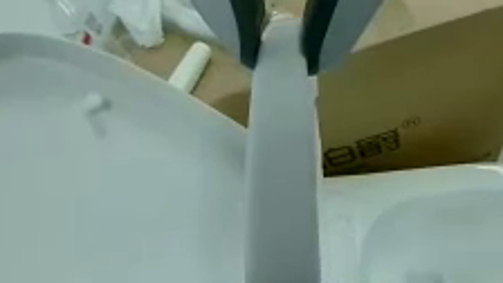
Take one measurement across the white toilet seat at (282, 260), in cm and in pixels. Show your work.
Physical size ≈ 2.5 cm
Opposite edges: (246, 262), (320, 259)
Size in the image = √((320 − 246)² + (262 − 259)²) = 74 px
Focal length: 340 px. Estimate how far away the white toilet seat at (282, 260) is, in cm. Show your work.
Depth = focal length × physical size / size in the image = 340 × 2.5 / 74 = 11.5 cm
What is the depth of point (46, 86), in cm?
28.4
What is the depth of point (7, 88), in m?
0.25
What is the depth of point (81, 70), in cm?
31.2
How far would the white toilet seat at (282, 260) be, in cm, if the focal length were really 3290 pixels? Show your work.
Depth = focal length × physical size / size in the image = 3290 × 2.5 / 74 = 111.1 cm
